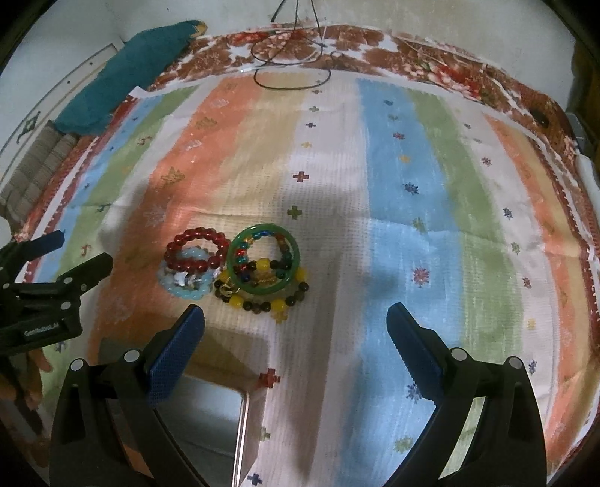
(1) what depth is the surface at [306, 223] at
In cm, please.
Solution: 24.9 centimetres
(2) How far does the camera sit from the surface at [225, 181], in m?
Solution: 0.286 metres
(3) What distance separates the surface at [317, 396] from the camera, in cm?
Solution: 16.9 centimetres
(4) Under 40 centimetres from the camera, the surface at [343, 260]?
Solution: yes
